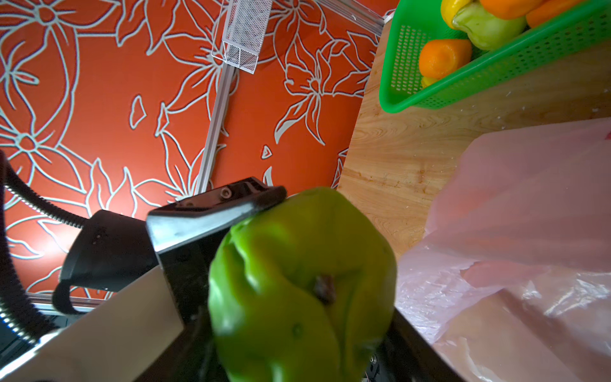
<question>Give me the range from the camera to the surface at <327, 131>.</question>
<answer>73.6 centimeters.</answer>
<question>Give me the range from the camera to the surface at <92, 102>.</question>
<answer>56.0 centimeters.</answer>
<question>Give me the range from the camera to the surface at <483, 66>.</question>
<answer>25.2 centimeters.</answer>
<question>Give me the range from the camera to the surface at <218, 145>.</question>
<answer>65.2 centimeters.</answer>
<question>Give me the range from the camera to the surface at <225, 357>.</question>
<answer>6.5 centimeters.</answer>
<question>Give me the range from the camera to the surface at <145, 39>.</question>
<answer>57.1 centimeters.</answer>
